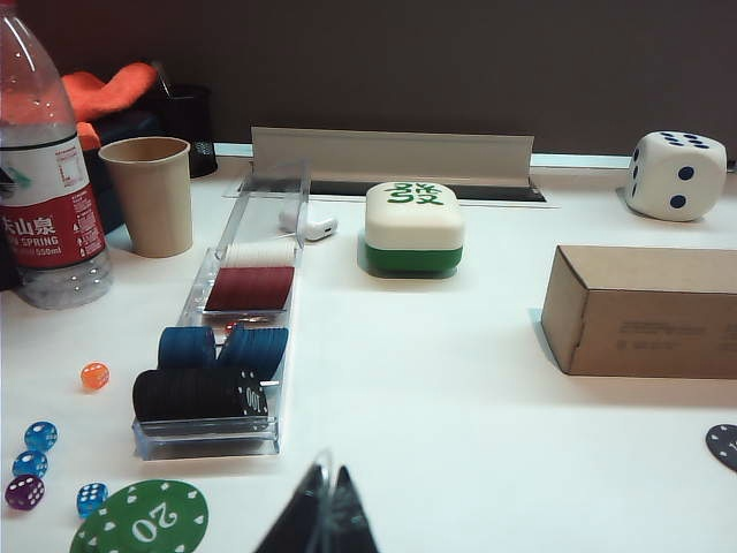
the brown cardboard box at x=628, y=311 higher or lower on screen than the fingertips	higher
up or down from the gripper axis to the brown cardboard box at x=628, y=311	down
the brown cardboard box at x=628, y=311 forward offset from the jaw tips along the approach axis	0.22 metres
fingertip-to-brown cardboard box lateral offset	0.16 metres to the right
